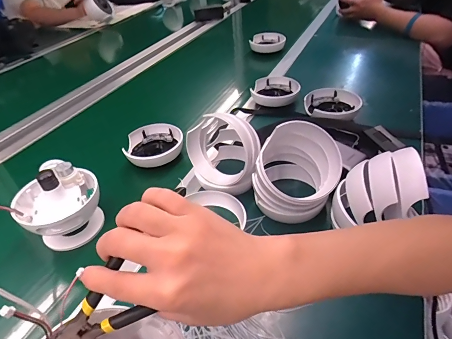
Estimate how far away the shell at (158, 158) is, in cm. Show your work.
Edge pixels: (122, 148), (182, 148)
Real size: about 12.0 cm
Size in pixels = 182 - 122 = 60 px
Focal length: about 310 px
Distance = focal length * real size / size in pixels = 310 * 12.0 / 60 = 62.0 cm
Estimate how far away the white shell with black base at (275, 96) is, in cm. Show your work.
Edge pixels: (249, 91), (300, 89)
Real size: about 12.4 cm
Size in pixels = sqrt((300 - 249)^2 + (91 - 89)^2) = 51 px
Distance = focal length * real size / size in pixels = 310 * 12.4 / 51 = 75.4 cm
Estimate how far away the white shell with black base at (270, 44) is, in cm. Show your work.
Edge pixels: (248, 41), (285, 41)
Real size: about 12.4 cm
Size in pixels = 285 - 248 = 37 px
Distance = focal length * real size / size in pixels = 310 * 12.4 / 37 = 103.9 cm
